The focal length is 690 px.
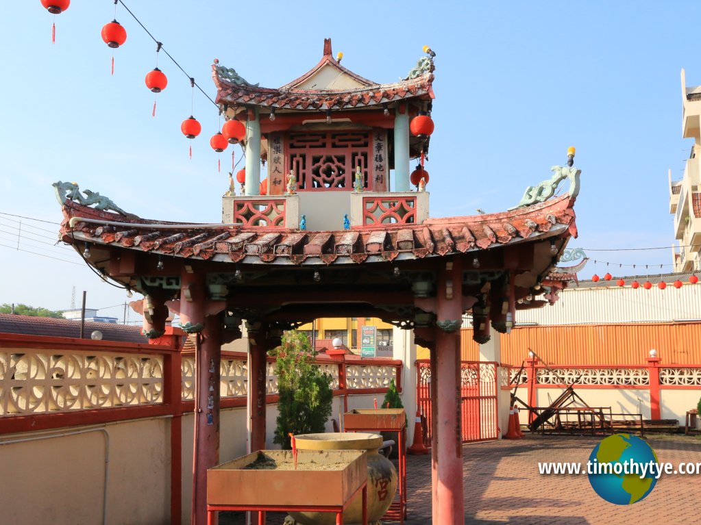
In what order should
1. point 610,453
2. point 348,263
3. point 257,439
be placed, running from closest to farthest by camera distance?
point 348,263
point 257,439
point 610,453

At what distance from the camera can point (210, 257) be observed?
7.05m

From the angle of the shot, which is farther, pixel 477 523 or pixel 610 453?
pixel 610 453

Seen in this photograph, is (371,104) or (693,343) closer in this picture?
(371,104)

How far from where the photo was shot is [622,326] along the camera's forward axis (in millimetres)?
32373

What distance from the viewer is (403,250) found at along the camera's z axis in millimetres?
6934

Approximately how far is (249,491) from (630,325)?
99.3ft

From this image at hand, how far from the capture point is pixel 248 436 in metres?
10.2

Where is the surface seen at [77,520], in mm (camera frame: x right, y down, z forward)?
(-3158, 2984, 7954)

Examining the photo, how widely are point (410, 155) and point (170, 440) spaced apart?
5.56m

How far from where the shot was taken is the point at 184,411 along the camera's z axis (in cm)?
1069

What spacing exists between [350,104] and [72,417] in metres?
5.21

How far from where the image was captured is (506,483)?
1389cm

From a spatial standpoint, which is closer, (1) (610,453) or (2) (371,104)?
(2) (371,104)

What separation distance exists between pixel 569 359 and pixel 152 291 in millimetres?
28922

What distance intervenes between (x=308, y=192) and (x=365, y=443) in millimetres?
3364

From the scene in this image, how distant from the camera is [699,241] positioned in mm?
40004

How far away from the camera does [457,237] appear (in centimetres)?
723

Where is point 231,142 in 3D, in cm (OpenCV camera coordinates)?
(-169, -171, 973)

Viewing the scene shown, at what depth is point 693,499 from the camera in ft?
40.2

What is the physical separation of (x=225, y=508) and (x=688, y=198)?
42566 millimetres

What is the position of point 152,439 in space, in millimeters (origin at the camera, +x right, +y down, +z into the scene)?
(-2799, 2508, 9725)

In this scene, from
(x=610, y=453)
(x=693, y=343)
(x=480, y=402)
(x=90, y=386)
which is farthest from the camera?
(x=693, y=343)
